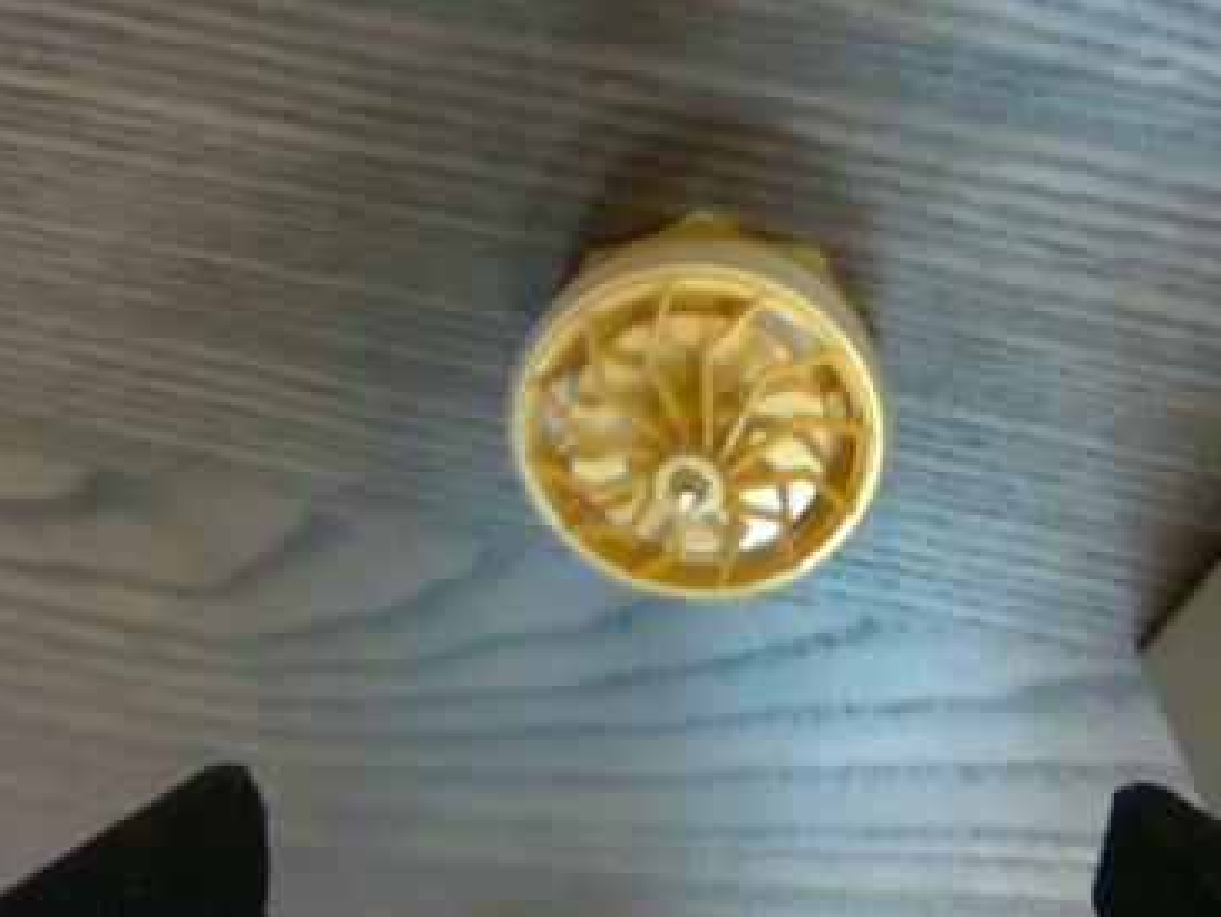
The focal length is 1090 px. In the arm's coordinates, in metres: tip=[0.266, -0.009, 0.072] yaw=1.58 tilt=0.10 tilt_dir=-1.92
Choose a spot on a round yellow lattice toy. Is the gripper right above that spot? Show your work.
Round yellow lattice toy: at (697, 416)
Where the gripper would land: (723, 523)
Gap right in the picture: about -0.004 m
Gap up in the picture: about 0.014 m
Picture right, in the arm's axes = (cos(yaw), sin(yaw)) = (cos(1.58), sin(1.58)) = (-0.009, 1.000)
Picture up, in the arm's axes = (-sin(yaw), cos(yaw)) = (-1.000, -0.009)
Move = gap right * picture right + gap up * picture up = -0.004 * (-0.009, 1.000) + 0.014 * (-1.000, -0.009) = (-0.014, -0.004) m
New position = tip + move = (0.266, -0.009) + (-0.014, -0.004) = (0.252, -0.013) m
Distance to move = sqrt((-0.014)^2 + (-0.004)^2) = 0.015 m
Lined up (within 0.02 m)? 0.015 < 0.02, so yes
